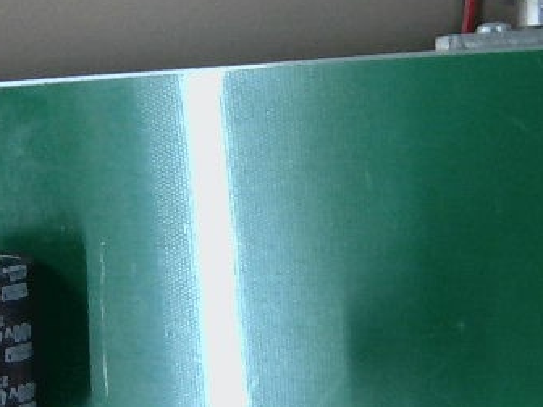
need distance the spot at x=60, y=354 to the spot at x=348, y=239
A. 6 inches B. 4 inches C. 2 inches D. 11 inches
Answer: B. 4 inches
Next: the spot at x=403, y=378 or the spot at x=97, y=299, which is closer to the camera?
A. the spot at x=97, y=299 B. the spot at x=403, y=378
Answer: B. the spot at x=403, y=378
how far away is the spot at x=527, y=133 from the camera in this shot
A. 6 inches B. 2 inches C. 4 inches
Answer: A. 6 inches
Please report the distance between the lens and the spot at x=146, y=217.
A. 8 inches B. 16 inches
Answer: A. 8 inches
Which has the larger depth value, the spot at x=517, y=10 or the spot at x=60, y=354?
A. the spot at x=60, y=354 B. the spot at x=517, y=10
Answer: A. the spot at x=60, y=354
